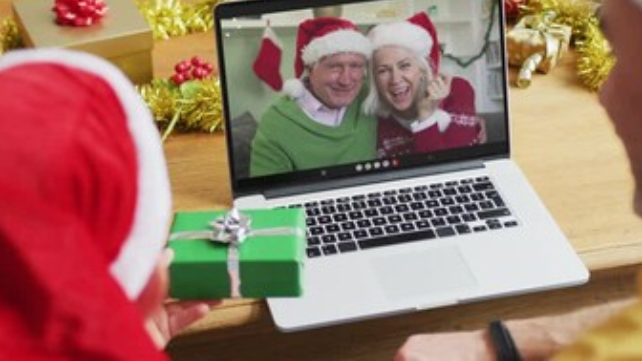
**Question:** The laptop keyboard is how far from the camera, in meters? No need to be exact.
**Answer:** 2.3

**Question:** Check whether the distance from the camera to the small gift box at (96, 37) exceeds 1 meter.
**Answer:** yes

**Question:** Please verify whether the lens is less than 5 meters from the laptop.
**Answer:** yes

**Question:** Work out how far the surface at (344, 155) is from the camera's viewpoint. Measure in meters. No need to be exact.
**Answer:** 2.3

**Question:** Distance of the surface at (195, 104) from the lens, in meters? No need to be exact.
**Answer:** 2.4

